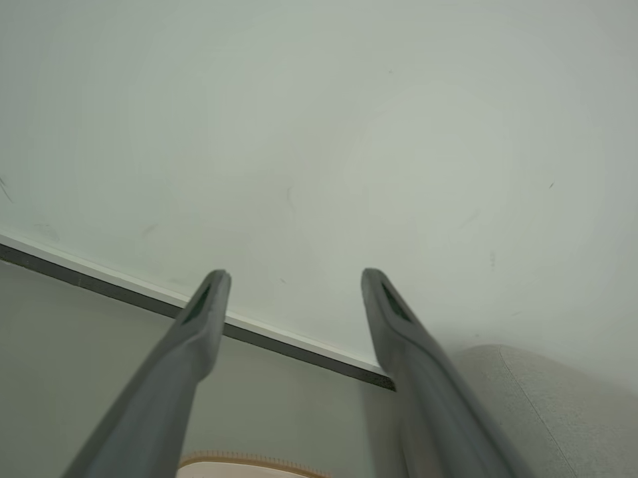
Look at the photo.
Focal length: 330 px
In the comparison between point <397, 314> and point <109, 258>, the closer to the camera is point <397, 314>.
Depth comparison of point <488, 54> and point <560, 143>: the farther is point <560, 143>.
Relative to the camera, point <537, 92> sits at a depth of 52.6 cm.
